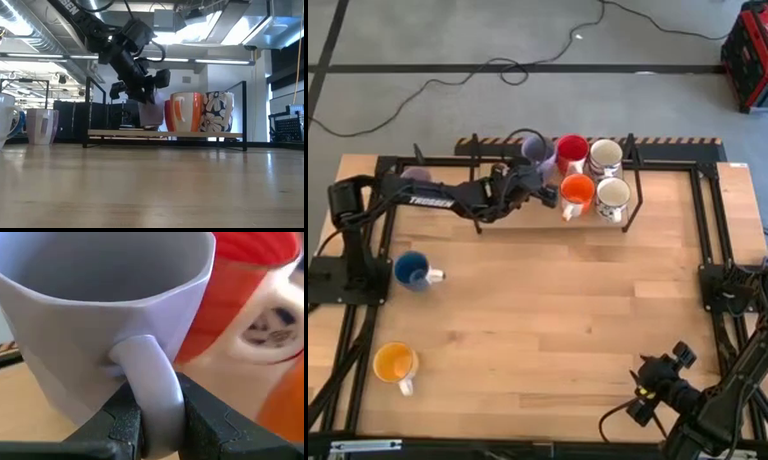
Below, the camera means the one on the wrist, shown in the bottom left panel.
What's the camera depth reading for pixel (207, 289) (cm)?
15.4 cm
Tell me how far it is between pixel (155, 238) and pixel (140, 241). Use cm.
0.8 cm
distance from camera to pixel (100, 422) (cm)?
6.7 cm
What's the distance between pixel (100, 422) and pixel (158, 428) (cm)?
1.9 cm
Checking: how far is pixel (140, 241) from my camera right now (cm)?
12.7 cm
